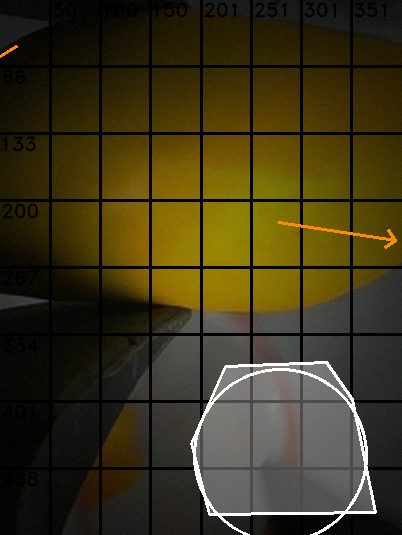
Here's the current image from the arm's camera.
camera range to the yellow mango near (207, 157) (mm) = 99
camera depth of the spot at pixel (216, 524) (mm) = 571
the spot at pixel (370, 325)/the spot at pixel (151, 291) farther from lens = spot at pixel (370, 325)
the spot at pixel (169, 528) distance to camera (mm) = 561
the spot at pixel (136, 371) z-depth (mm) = 110
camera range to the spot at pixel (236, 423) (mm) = 555
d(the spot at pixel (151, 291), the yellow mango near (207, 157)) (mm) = 31
